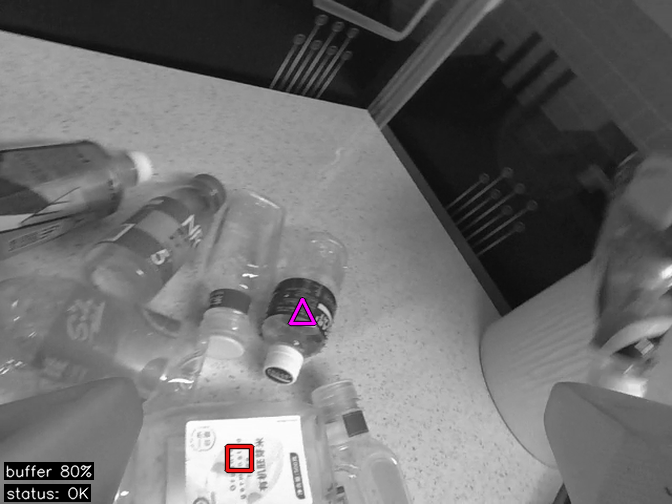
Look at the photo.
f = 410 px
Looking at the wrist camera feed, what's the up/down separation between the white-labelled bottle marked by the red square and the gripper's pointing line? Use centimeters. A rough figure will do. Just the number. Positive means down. 17
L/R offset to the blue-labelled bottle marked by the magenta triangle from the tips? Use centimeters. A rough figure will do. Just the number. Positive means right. -3
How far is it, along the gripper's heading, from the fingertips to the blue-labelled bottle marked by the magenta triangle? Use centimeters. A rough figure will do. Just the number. 23
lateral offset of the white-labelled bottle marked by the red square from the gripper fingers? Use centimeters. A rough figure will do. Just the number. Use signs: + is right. -7
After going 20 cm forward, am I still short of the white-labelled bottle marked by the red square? no
